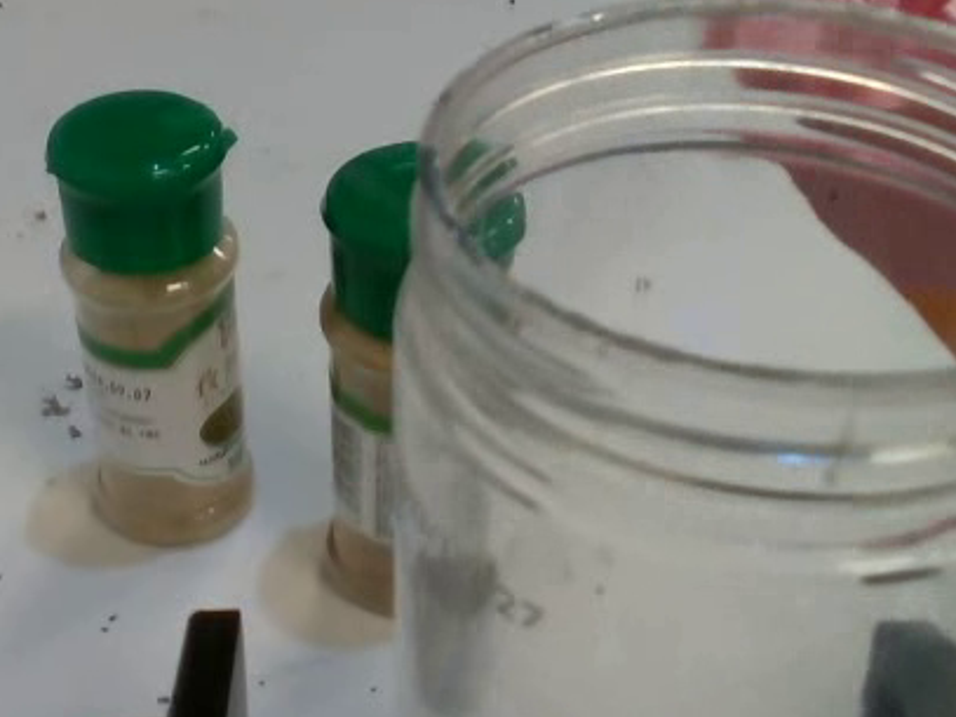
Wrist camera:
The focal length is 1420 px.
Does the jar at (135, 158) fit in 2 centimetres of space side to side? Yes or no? no
